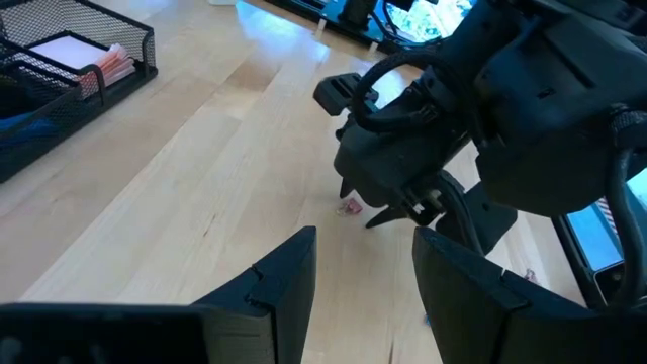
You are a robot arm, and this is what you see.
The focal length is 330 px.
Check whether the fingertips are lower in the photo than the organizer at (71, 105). Yes
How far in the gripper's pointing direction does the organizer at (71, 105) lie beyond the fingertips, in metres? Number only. 0.175
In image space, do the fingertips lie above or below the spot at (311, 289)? Above
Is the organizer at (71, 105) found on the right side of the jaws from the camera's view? No
